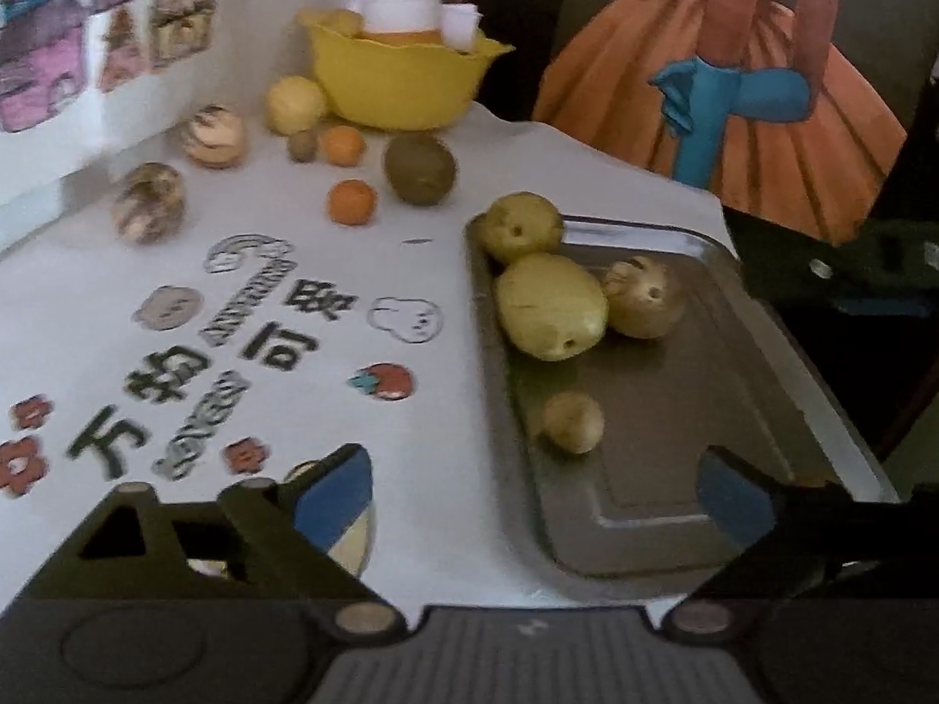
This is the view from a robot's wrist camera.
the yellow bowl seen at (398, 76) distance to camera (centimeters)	46.7
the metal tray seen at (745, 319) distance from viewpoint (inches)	14.8
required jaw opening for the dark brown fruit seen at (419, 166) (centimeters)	5.4
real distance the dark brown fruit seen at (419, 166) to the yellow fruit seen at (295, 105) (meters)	0.159
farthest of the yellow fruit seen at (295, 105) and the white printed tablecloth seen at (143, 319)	yellow fruit
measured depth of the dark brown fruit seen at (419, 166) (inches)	15.6
